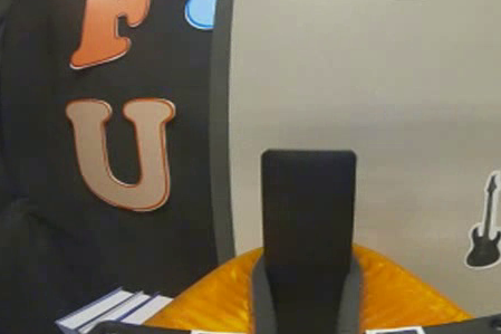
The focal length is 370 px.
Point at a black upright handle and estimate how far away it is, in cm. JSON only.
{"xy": [308, 202], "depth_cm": 12.4}
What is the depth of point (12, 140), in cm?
81.8
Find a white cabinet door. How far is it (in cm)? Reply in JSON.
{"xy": [475, 102], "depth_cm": 16.8}
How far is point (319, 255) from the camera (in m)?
0.124
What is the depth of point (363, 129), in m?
0.174
